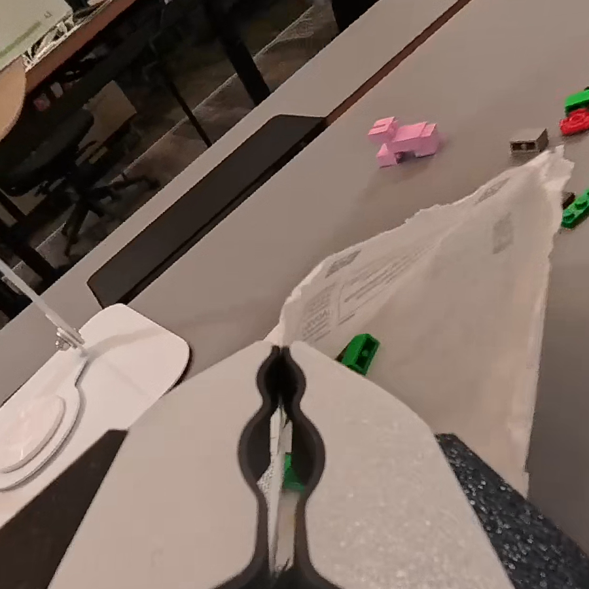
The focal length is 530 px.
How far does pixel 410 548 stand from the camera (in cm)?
7.0

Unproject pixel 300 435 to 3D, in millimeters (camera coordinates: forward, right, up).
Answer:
(98, 1, -28)

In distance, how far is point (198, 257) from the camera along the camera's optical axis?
0.429 metres

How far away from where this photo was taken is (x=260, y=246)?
0.387 m

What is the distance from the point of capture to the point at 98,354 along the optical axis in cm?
38.7

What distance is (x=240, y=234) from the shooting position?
1.377ft

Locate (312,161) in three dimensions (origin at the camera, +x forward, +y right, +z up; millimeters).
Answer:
(446, 13, 99)

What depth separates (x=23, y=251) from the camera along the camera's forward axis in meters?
1.859

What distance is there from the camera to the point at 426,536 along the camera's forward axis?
0.235 feet

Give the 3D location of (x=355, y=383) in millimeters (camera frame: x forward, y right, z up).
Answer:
(108, 12, -20)

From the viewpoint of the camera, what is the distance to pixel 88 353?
38.9 centimetres

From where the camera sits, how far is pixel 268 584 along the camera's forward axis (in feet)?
0.439
